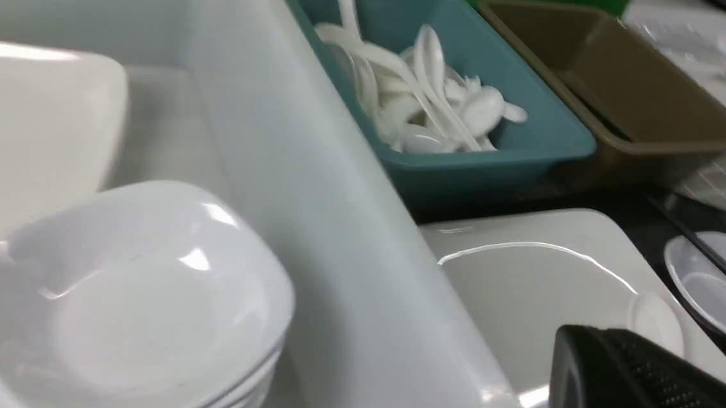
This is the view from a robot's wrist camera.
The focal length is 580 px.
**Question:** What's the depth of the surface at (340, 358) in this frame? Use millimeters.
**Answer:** 315 mm

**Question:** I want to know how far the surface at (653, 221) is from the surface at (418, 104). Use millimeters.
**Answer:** 277 mm

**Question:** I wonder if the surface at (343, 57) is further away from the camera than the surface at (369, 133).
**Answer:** yes

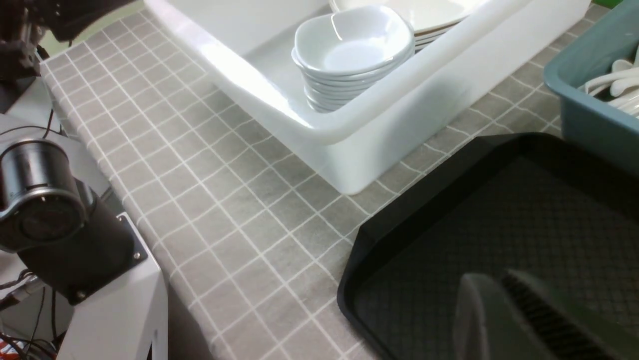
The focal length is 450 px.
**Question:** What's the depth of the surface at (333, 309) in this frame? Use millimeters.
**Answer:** 433 mm

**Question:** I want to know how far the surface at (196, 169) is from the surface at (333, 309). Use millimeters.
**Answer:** 269 mm

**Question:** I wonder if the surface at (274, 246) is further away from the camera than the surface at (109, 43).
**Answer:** no

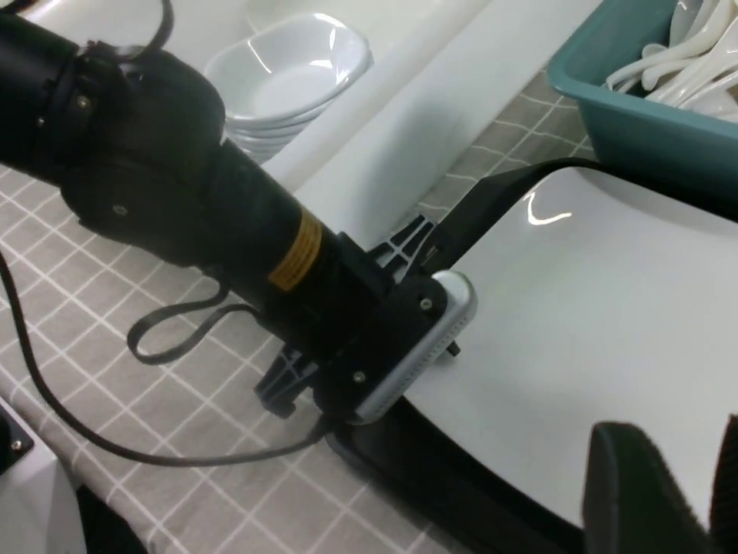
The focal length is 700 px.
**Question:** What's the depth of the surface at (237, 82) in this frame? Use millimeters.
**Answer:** 583 mm

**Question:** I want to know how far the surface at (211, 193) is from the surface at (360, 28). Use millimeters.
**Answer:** 498 mm

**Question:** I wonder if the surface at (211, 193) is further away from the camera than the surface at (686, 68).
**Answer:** no

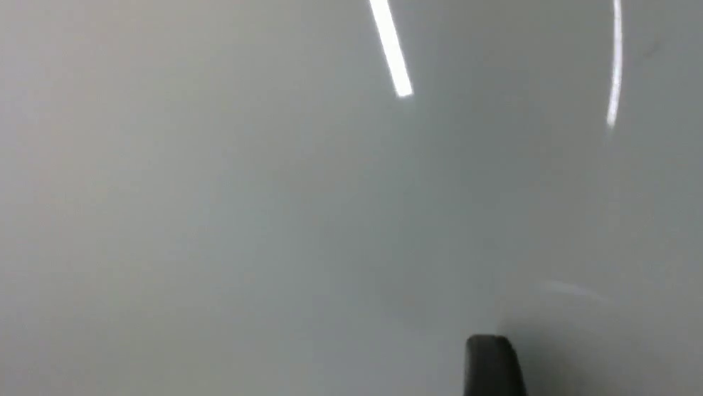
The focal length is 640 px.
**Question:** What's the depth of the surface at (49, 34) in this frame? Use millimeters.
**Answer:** 146 mm

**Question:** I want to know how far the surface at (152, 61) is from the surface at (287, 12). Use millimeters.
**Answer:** 32 mm

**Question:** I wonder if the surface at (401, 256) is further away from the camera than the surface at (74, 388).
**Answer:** no

